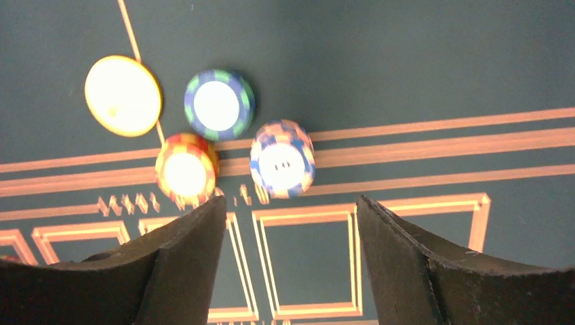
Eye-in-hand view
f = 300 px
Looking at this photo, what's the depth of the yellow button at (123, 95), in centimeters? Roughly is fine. about 19 centimeters
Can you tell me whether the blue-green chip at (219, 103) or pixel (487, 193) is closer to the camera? the blue-green chip at (219, 103)
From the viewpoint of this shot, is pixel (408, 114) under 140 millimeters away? no
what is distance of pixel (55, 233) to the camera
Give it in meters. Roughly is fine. about 0.24 meters
